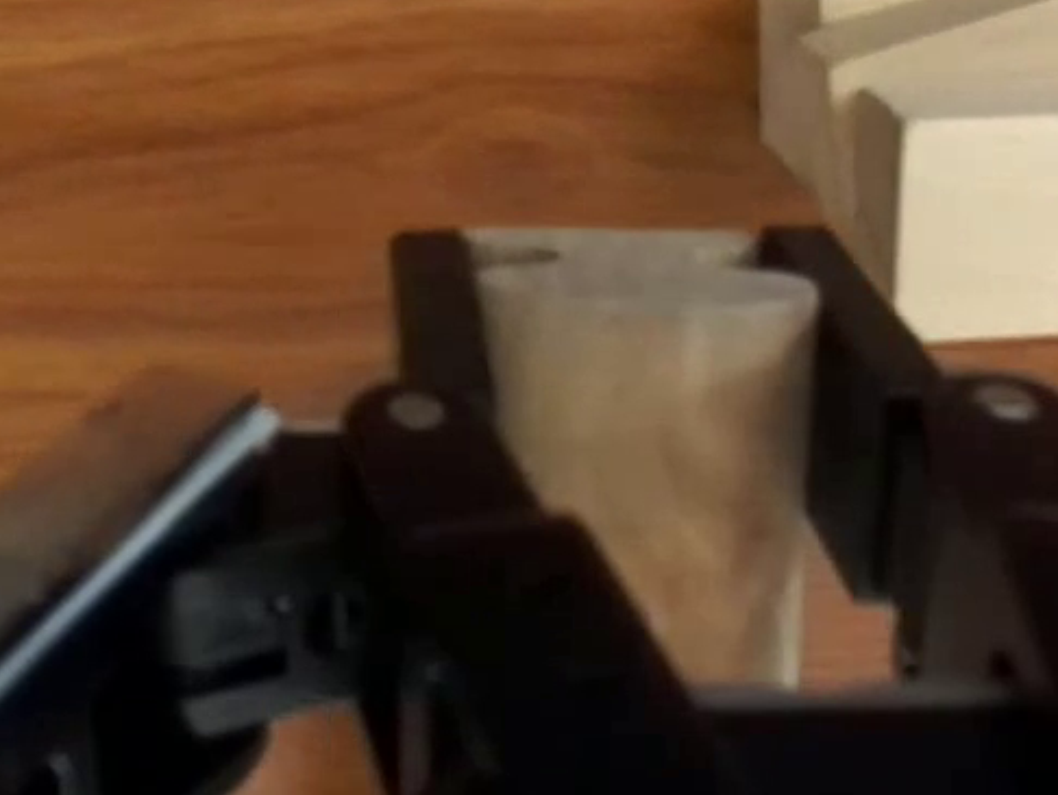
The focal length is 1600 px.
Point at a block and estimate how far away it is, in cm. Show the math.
Location: (1000, 162)
Edges: (1003, 83), (1003, 338)
Size in pixels = 338 − 83 = 255 px
Actual size ≈ 3.1 cm
Depth = focal length × actual size / size in pixels = 1600 × 3.1 / 255 = 19.5 cm
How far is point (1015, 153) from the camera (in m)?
0.186
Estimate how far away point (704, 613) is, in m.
0.151
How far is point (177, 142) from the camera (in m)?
0.245
